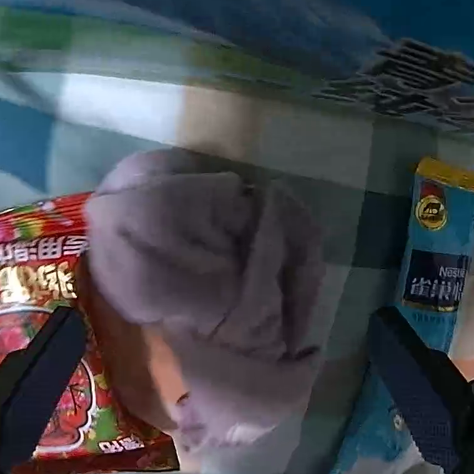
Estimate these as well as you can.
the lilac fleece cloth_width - 6.3 cm
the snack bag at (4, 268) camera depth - 11.3 cm
